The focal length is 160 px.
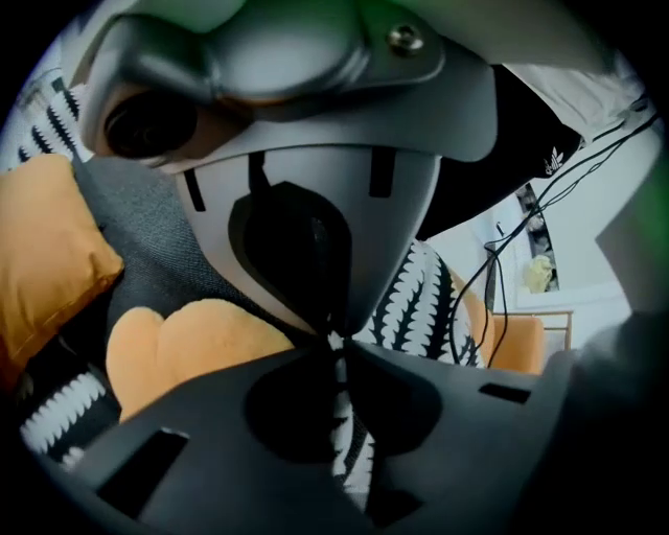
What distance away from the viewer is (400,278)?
0.839 feet

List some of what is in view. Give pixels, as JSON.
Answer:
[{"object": "orange flower-shaped plush cushion", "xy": [193, 345]}, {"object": "black-and-white leaf-patterned blanket", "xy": [341, 423]}]

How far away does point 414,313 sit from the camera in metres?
0.255

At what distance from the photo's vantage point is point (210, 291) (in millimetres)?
148

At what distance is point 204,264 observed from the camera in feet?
0.496

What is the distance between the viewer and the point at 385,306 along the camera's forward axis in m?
0.238
